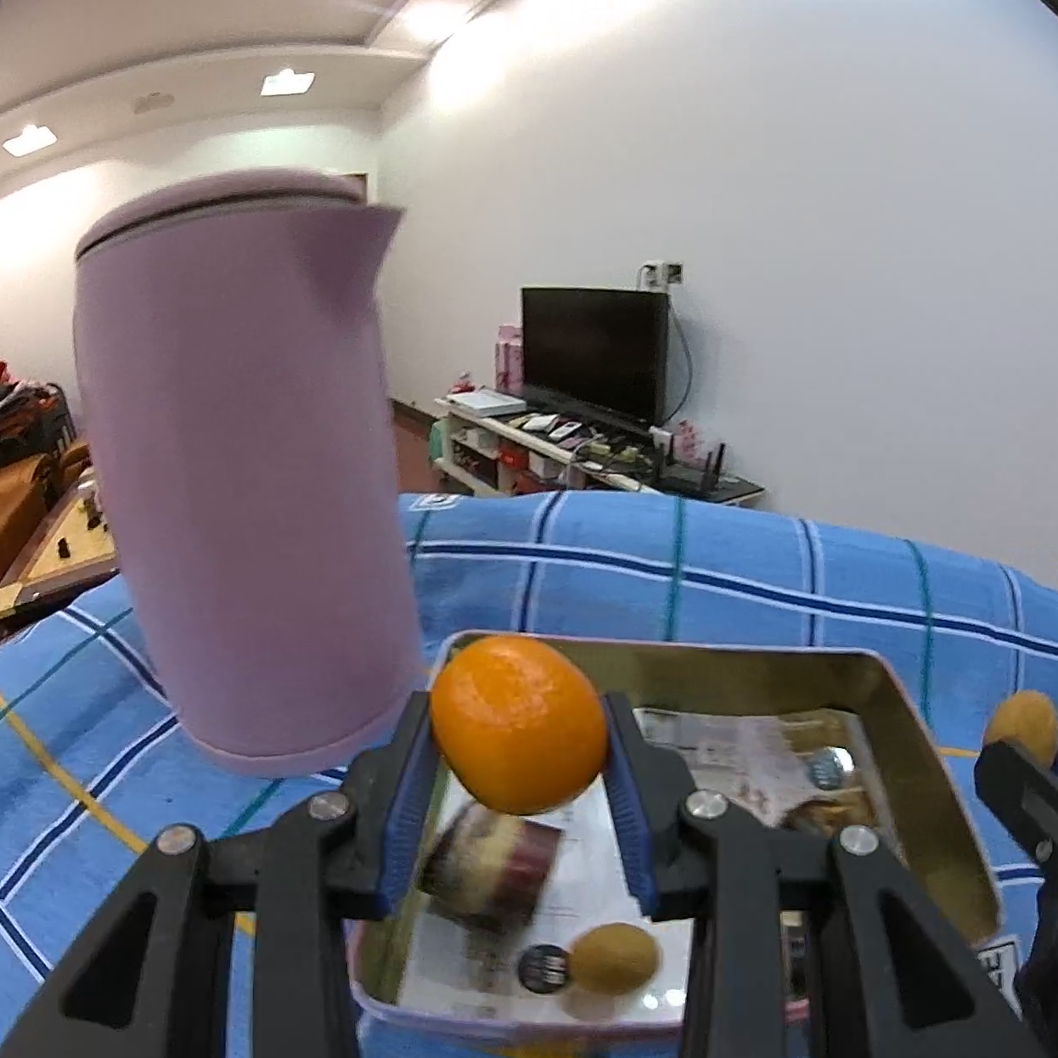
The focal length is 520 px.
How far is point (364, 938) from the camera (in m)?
0.106
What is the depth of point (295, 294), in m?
0.130
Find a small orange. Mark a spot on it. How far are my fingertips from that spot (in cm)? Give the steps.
Where the fingertips would meet: pixel (518, 712), depth ≈ 13.1 cm
Small orange: pixel (520, 729), depth ≈ 9.5 cm
Forward = object depth - fingertip depth = 9.5 - 13.1 = -3.6 cm
Right of the fingertips ≈ 0.1 cm
Down from the fingertips ≈ -0.6 cm
Total distance = √(forward² + right² + down²) = √((-3.6)² + 0.1² + (-0.6)²) = 3.7 cm
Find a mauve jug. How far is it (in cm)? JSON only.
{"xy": [227, 342], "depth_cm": 12.5}
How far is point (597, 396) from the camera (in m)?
1.778
